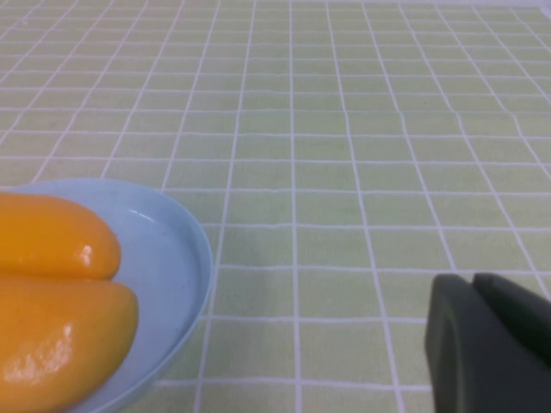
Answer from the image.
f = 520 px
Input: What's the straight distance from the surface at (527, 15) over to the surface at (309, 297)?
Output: Approximately 621 millimeters.
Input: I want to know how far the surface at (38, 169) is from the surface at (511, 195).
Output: Approximately 376 millimeters.
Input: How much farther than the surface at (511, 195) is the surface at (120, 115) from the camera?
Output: Approximately 99 millimeters.
